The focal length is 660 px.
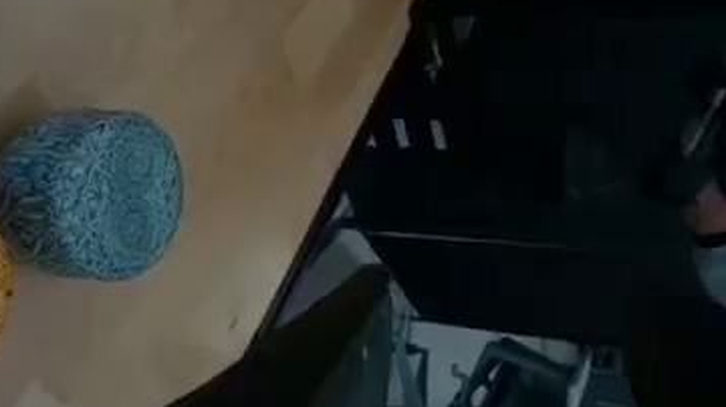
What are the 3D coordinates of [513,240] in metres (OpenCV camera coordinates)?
(0.447, 0.110, 1.897)

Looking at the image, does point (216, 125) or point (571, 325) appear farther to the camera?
point (571, 325)

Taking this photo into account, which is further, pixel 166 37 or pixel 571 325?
pixel 571 325

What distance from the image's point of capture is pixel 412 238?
210.9 cm

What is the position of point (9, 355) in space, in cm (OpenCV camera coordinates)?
(-12.9, 5.6, 25.9)

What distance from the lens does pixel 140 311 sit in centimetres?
31.7

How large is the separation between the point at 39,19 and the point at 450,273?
79.53 inches

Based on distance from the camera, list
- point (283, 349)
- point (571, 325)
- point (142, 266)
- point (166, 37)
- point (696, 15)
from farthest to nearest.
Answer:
point (571, 325) → point (696, 15) → point (166, 37) → point (142, 266) → point (283, 349)

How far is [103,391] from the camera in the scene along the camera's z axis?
30.2cm

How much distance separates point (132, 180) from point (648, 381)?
20.2cm

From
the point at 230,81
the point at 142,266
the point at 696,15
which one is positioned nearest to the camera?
the point at 142,266

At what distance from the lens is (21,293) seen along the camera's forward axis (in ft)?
0.855

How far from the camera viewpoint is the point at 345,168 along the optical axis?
1.640ft

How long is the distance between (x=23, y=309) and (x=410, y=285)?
2187 millimetres

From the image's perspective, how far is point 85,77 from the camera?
27.6cm

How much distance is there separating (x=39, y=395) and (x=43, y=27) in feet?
0.467

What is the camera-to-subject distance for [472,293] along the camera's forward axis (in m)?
2.277

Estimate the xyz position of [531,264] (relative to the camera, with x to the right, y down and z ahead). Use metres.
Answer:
(0.522, 0.189, 1.973)

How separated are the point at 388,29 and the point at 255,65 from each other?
202 mm

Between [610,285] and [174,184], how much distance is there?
185.5 cm

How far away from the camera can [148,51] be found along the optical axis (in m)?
0.305

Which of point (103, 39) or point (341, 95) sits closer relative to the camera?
point (103, 39)

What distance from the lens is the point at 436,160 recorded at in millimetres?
782
